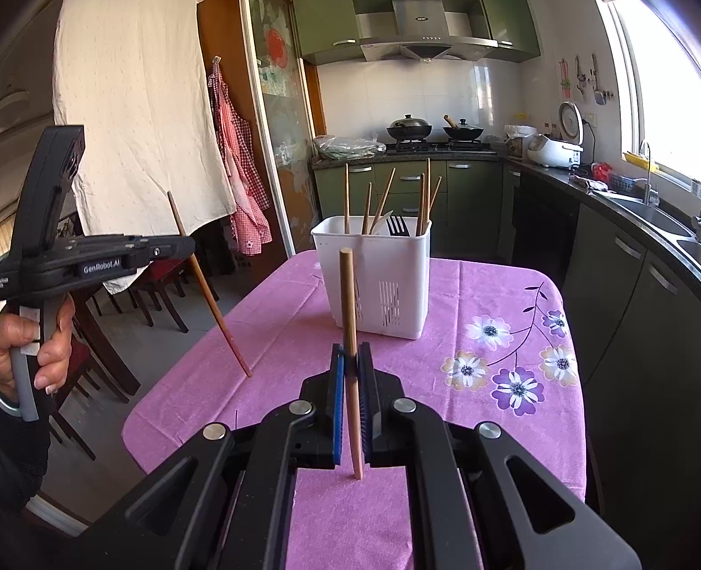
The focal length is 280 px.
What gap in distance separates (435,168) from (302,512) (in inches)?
71.36

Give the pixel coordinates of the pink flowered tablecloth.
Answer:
[482,284]

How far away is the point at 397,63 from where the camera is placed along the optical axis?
5.382 ft

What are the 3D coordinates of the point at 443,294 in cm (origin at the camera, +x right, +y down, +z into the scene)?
(16.0, 1.5, 45.5)

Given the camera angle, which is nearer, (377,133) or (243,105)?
(243,105)

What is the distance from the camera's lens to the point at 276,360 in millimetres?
378

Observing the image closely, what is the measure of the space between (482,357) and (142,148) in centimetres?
122.8

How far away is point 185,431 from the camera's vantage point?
27.4cm

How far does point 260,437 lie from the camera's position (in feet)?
0.21

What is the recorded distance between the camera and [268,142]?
1.12 m

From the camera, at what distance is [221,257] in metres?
2.24

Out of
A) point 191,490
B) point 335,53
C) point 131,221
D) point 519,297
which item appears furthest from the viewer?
point 335,53

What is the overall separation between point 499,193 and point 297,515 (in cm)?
195.6

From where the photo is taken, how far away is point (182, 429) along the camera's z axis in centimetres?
27.7

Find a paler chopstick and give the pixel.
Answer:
[348, 297]

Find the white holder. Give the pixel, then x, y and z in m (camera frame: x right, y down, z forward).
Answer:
(375, 279), at (0.031, -0.006, 0.339)

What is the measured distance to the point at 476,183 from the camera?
1.60 meters

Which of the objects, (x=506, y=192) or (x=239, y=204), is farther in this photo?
(x=506, y=192)

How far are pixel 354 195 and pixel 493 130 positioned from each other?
134.2 cm

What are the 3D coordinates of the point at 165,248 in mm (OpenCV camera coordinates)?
(-142, -29, 176)
